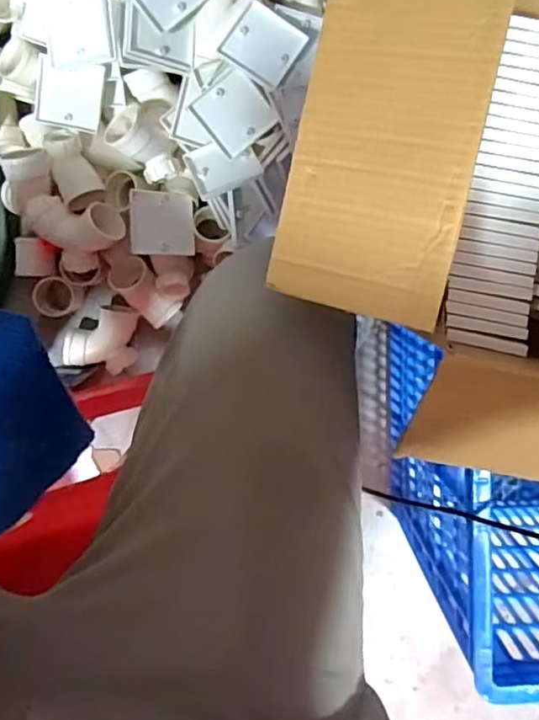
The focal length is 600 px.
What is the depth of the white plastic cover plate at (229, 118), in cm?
74.5
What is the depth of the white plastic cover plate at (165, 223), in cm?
79.6
